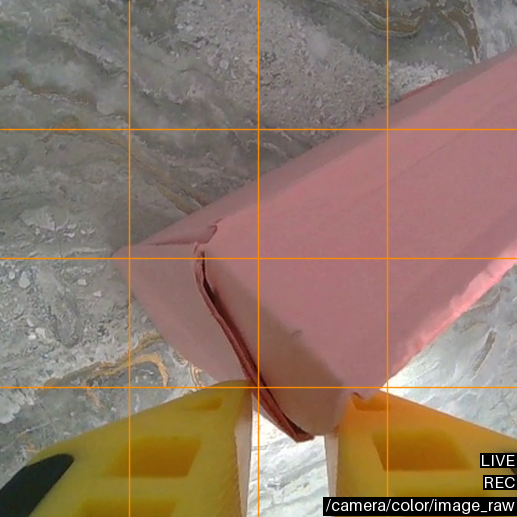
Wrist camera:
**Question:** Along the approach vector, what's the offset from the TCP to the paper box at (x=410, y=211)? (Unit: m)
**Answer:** 0.013 m

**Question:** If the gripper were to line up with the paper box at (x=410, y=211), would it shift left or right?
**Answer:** Right

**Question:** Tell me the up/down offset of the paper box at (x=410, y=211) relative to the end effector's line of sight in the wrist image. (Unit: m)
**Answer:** 0.035 m up

